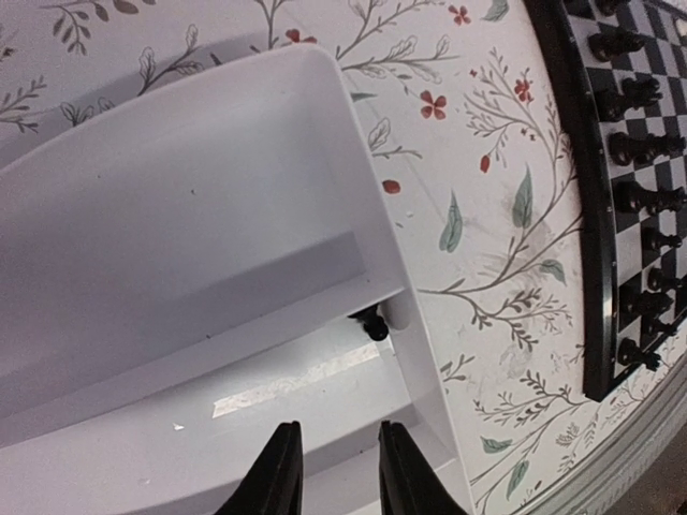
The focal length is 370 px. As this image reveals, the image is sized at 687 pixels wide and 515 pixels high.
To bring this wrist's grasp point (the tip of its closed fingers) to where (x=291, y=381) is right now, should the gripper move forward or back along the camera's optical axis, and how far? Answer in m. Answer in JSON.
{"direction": "forward", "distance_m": 0.045}

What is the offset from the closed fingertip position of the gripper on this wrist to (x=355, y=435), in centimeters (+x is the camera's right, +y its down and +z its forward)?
(0.6, 3.0, 5.6)

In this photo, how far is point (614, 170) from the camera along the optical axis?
16.2cm

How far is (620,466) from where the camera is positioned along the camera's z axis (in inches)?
9.28

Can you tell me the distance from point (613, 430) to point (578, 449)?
51 millimetres

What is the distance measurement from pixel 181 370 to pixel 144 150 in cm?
8.4

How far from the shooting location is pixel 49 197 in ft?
0.353

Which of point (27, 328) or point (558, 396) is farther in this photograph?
point (558, 396)

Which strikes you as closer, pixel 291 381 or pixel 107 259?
pixel 107 259

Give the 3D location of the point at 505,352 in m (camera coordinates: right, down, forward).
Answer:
(0.084, 0.051, 0.170)

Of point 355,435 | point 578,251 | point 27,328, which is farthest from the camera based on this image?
point 578,251

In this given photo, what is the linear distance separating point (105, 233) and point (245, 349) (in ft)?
0.224

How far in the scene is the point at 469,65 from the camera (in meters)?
0.149

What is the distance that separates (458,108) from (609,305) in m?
0.141

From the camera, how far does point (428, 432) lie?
14.9 centimetres

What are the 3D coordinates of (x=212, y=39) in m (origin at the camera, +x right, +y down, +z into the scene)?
(-0.050, -0.082, 0.119)

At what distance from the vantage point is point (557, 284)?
177mm

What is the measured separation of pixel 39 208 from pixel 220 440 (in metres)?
0.118

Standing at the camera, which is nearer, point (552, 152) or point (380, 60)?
point (380, 60)

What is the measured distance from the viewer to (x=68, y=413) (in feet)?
0.376

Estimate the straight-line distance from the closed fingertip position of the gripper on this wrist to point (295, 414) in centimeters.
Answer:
5.3

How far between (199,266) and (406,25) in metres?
0.133

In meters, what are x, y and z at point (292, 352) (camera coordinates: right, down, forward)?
(-0.019, 0.039, 0.138)

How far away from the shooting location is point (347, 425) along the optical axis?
148mm

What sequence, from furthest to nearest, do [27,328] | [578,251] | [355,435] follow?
1. [578,251]
2. [355,435]
3. [27,328]

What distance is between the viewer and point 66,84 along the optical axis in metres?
0.104

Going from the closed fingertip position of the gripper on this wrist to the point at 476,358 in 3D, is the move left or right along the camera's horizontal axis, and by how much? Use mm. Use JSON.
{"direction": "right", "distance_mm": 66}
